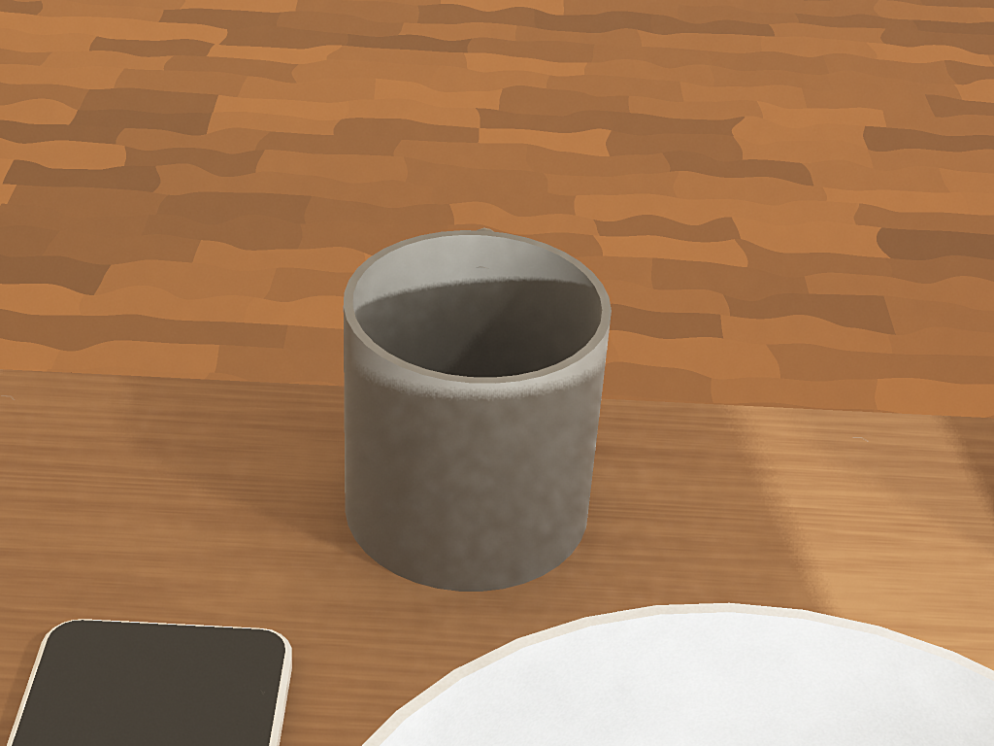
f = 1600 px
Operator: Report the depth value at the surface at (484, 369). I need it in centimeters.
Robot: 58 centimeters.
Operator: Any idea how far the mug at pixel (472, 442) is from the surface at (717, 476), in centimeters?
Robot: 13 centimeters.
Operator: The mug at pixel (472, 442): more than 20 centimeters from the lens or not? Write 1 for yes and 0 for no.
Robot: 1
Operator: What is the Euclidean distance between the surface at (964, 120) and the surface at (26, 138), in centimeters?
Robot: 127 centimeters.
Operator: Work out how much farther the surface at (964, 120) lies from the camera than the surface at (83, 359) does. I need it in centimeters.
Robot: 54 centimeters.
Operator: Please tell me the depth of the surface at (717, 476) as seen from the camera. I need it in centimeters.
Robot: 59 centimeters.
